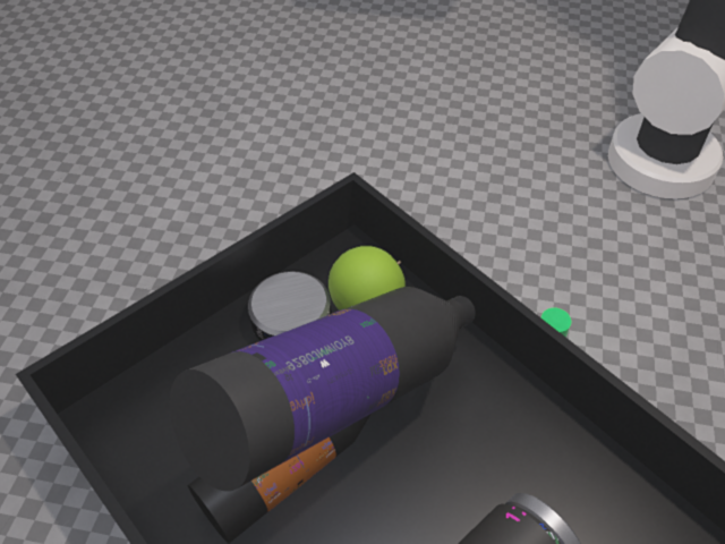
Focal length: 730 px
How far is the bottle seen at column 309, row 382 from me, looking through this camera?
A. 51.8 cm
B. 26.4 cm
A. 51.8 cm

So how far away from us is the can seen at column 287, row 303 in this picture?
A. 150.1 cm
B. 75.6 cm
B. 75.6 cm

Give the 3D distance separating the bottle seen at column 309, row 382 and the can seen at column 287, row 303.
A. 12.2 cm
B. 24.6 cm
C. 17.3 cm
B. 24.6 cm

